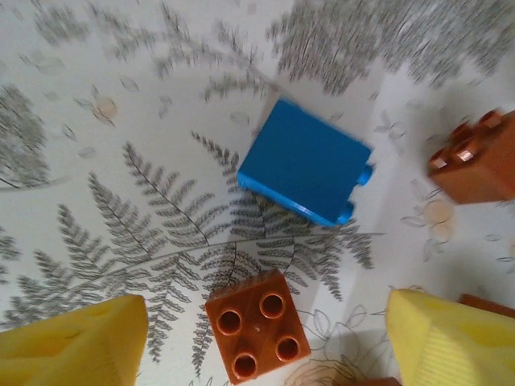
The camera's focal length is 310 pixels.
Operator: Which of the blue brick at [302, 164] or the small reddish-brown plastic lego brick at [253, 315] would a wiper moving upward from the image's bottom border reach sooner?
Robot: the small reddish-brown plastic lego brick
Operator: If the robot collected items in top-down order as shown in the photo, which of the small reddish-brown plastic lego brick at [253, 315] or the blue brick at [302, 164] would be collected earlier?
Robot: the blue brick
